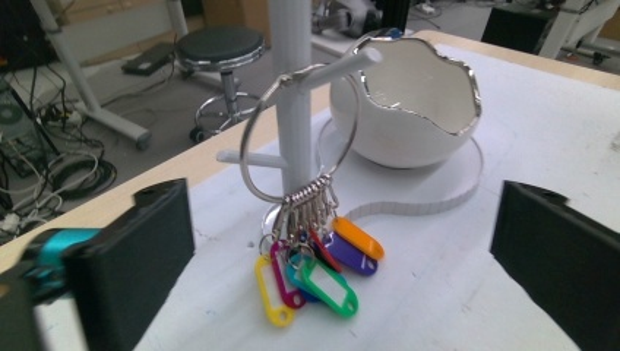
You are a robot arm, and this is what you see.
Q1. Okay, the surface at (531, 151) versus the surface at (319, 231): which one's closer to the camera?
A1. the surface at (319, 231)

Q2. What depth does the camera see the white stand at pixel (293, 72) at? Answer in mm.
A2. roughly 161 mm

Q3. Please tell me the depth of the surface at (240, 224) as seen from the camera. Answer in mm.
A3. roughly 275 mm

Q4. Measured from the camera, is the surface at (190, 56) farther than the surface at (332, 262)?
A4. yes

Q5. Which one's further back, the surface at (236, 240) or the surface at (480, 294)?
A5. the surface at (236, 240)

